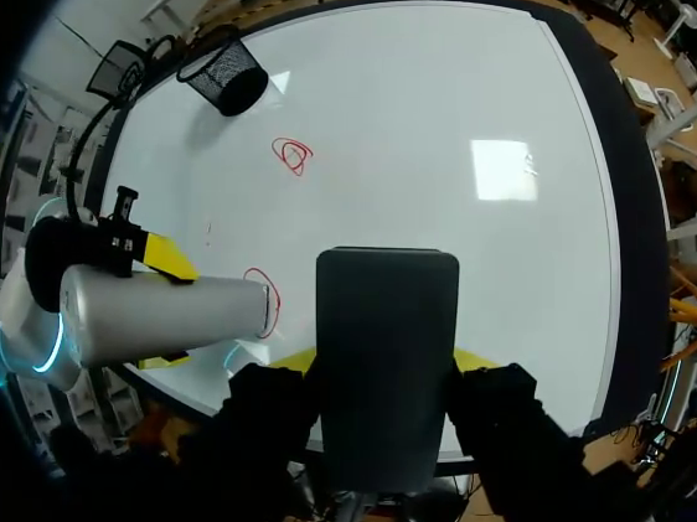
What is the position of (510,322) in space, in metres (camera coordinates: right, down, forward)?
(0.139, 0.056, 0.191)

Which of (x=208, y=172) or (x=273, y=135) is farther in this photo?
(x=208, y=172)

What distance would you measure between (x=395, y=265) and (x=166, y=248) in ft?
0.46

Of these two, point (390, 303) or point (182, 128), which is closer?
point (390, 303)

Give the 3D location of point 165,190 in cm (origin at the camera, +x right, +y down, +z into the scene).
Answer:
(-27.5, -10.0, 30.8)

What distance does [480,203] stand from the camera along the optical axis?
20.3 cm

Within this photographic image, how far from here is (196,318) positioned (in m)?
0.14

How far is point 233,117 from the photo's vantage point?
0.28 m

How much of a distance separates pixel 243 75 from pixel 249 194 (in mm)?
151

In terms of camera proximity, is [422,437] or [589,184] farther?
[589,184]

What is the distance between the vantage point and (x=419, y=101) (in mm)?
222

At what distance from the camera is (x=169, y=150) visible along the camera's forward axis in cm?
31.6

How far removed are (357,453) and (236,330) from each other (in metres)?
0.14

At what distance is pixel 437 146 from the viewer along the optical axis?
216 millimetres

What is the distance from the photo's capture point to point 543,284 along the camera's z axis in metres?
0.18

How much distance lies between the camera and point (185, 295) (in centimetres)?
13.9

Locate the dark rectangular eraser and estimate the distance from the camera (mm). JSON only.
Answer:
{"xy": [387, 351], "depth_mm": 89}

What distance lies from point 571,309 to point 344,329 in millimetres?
224
